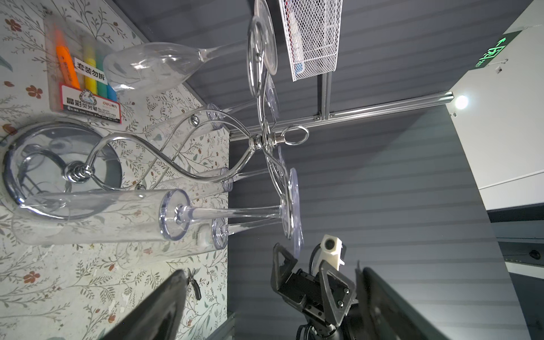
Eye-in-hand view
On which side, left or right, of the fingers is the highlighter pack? Left.
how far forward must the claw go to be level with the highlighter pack Estimated 274 mm.
